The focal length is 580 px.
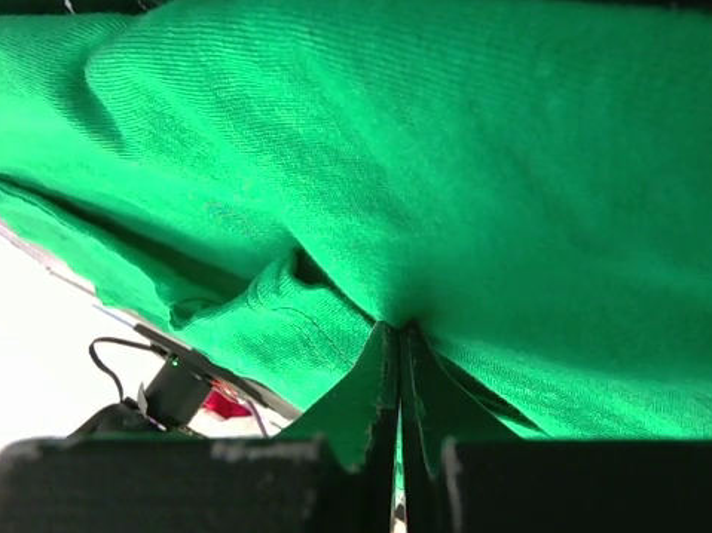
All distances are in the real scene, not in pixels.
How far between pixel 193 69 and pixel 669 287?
0.251 feet

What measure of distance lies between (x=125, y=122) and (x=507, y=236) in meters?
0.08

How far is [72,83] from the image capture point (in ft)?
0.38

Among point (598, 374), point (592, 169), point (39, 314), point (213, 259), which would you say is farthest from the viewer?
point (39, 314)

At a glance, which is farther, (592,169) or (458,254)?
(458,254)

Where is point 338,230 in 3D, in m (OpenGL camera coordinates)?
(-0.003, 0.007, -0.113)

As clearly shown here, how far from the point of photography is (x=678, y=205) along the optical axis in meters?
0.06

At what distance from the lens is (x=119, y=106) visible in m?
0.11

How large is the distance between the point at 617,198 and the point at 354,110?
3.6cm

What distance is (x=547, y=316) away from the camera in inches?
4.08

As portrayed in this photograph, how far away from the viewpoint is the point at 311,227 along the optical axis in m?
0.12

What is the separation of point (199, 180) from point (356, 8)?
0.251 ft

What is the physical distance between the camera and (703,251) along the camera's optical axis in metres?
0.07

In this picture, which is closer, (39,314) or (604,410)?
(604,410)

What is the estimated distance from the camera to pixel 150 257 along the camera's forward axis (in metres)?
0.24

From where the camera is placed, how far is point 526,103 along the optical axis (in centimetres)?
6.2

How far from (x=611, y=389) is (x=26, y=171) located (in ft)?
0.79

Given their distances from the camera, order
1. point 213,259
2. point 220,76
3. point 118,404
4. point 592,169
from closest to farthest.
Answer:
point 592,169 → point 220,76 → point 213,259 → point 118,404

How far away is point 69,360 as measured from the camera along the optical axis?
920mm

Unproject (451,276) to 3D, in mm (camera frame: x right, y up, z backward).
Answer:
(18, -2, -110)

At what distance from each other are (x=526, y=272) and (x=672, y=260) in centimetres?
2.7

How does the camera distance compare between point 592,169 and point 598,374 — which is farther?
point 598,374

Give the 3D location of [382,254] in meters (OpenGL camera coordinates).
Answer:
(0.005, 0.002, -0.114)
